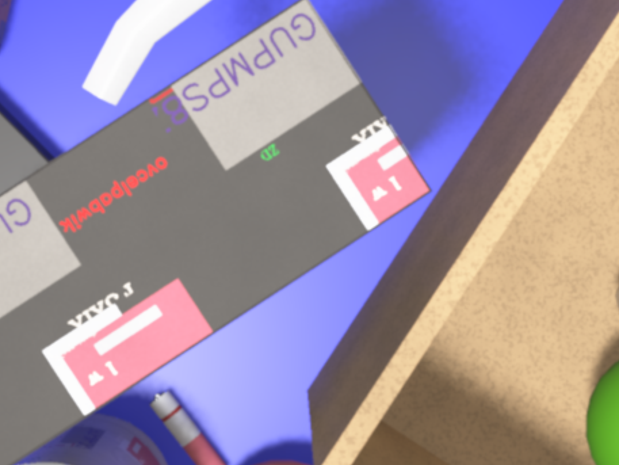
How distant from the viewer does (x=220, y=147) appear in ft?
1.059

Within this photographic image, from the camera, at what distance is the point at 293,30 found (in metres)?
0.322

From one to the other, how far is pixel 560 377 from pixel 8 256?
30.7 cm

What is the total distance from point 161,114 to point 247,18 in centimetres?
24.0

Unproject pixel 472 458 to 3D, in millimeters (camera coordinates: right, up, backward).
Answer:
(72, -101, -558)

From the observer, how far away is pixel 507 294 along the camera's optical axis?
55.6cm

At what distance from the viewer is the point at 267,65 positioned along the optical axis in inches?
12.69

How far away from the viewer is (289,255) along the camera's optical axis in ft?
1.062

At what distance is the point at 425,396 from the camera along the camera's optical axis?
1.827 ft

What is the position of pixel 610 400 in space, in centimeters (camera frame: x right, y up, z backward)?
(11.7, -6.6, -48.9)

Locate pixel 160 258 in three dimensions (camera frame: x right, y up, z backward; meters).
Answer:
(-0.039, -0.007, -0.323)

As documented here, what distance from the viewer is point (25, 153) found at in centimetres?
52.9

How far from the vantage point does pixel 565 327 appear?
557 mm

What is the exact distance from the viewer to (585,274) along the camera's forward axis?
0.556 meters
